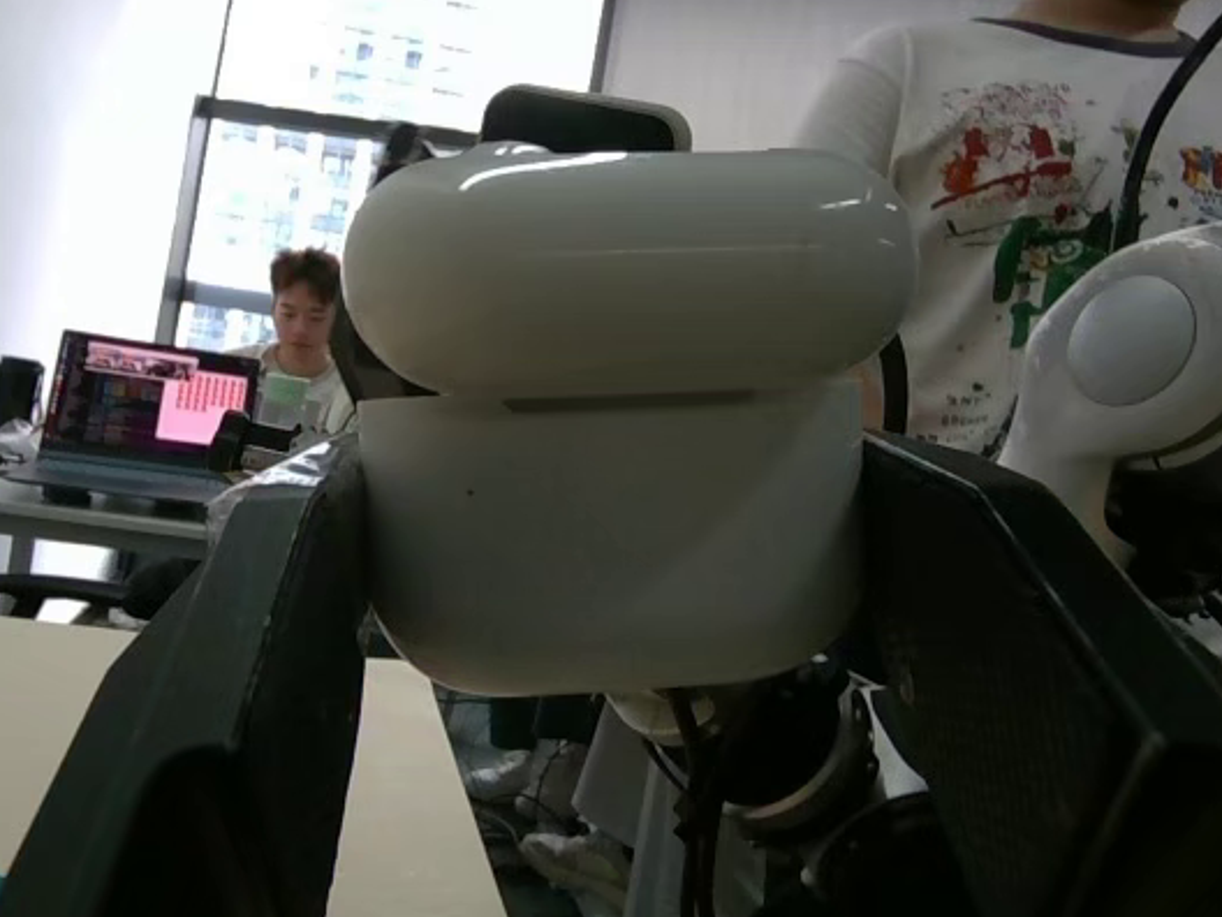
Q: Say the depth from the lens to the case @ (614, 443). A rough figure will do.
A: It's roughly 9 cm from the lens.
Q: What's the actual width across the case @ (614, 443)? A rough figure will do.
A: 5 cm wide.
